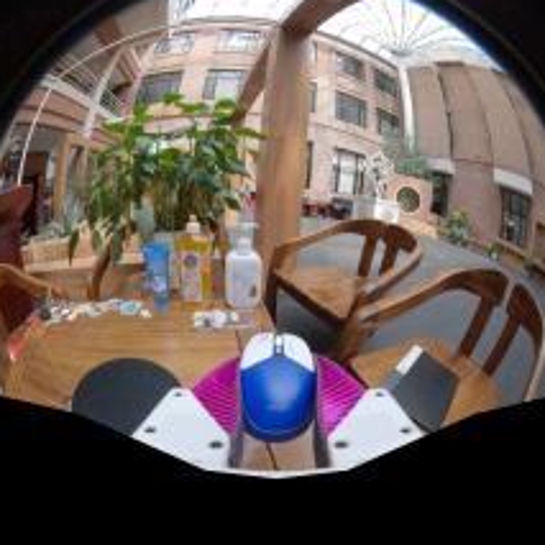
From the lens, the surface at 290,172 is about 1.50 meters away.
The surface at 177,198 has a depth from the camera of 0.85 meters.
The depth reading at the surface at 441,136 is 4.84 meters.
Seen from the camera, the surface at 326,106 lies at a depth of 5.83 meters.
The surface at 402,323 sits 1.58 meters from the camera.
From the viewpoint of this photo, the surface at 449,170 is 5.05 meters away.
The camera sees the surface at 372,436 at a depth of 0.06 meters.
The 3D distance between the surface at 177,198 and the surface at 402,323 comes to 1.79 meters.
